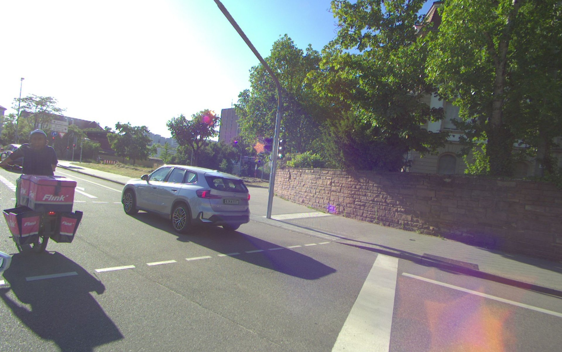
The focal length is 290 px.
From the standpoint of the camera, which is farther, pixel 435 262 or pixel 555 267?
pixel 555 267

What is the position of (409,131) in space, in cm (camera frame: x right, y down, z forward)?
(478, -187, 1082)

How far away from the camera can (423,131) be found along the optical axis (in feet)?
37.7

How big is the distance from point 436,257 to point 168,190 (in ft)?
24.0

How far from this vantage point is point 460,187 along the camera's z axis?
1060 cm

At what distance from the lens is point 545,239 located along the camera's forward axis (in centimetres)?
901

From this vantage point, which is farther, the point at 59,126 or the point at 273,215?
the point at 59,126

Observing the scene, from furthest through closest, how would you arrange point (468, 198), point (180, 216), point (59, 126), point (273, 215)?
point (59, 126)
point (273, 215)
point (468, 198)
point (180, 216)

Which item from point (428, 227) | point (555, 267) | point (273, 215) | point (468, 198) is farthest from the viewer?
point (273, 215)

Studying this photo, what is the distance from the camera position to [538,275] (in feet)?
23.0

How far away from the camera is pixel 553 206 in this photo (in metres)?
8.92

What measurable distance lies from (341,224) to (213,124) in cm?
4075

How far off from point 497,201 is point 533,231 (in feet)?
4.11

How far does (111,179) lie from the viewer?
21623 millimetres

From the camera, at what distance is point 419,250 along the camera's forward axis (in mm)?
8374

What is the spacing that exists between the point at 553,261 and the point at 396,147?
250 inches

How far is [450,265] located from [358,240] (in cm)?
263

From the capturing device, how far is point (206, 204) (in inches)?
258

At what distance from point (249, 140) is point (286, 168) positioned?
21.1 metres

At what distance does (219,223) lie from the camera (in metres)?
6.59

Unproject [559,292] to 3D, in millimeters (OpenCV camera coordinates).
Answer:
(5781, 2163, 6016)

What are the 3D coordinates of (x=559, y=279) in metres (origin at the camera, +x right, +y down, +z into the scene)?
(6.57, 2.19, 6.85)

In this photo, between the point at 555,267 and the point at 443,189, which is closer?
the point at 555,267
